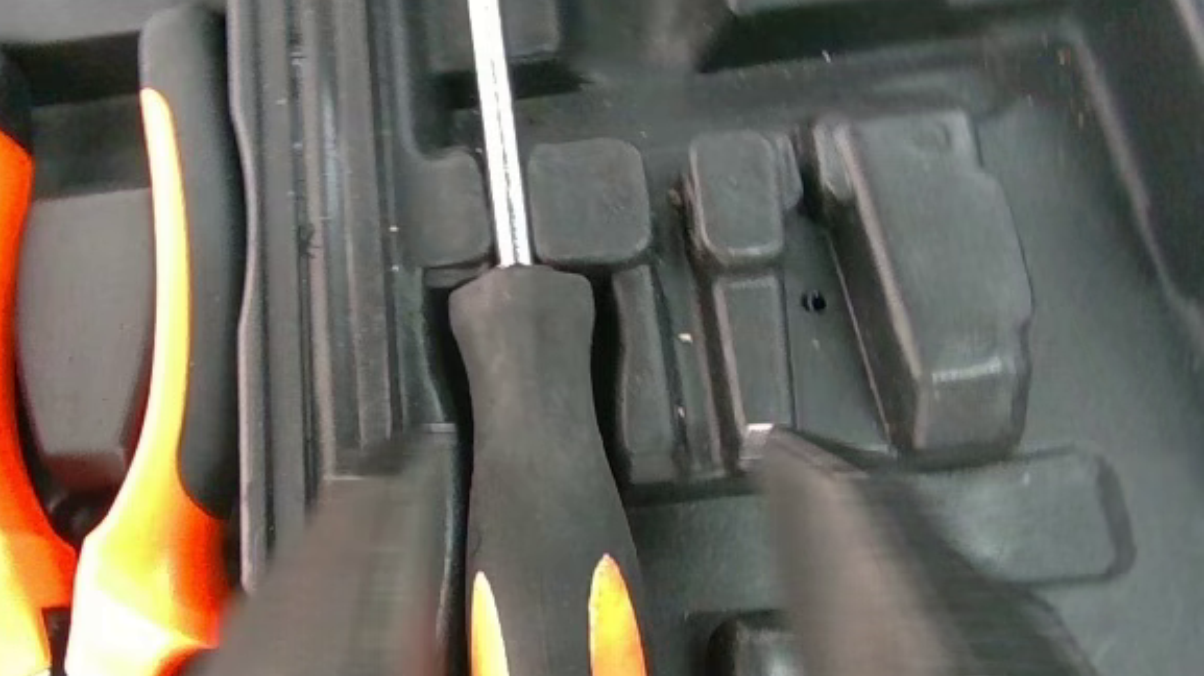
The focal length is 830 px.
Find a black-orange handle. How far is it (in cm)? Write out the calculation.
Location: (547, 533)
Opposite edges: (466, 581), (638, 564)
Apparent span = √((638 - 466)² + (581 - 564)²) = 173 px
Actual span ≈ 2.2 cm
Distance = focal length × actual span / apparent span = 830 × 2.2 / 173 = 10.6 cm
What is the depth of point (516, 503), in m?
0.106
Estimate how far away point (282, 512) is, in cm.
10.3
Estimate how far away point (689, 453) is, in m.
0.111
